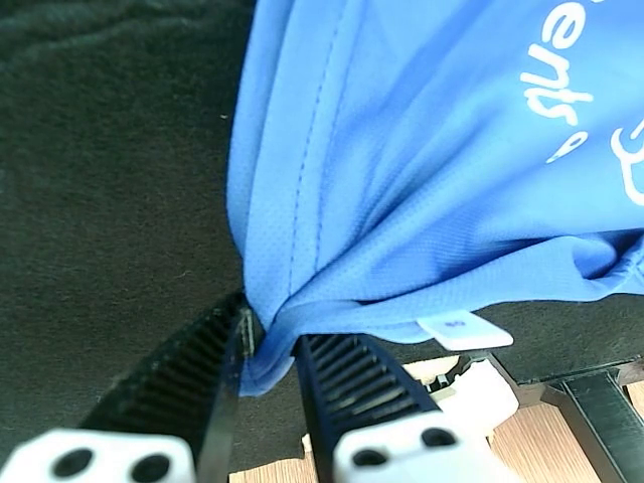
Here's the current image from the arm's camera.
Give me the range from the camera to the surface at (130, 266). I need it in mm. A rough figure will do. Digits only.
172
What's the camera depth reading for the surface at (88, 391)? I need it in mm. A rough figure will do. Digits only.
217
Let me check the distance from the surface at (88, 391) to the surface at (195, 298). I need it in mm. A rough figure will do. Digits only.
81
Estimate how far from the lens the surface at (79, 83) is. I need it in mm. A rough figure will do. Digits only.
128
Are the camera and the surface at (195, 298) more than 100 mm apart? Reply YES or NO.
YES
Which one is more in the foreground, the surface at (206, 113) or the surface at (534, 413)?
surface at (206, 113)
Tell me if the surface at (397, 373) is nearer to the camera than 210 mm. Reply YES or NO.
YES
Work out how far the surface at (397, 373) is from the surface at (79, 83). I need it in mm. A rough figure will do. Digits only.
114
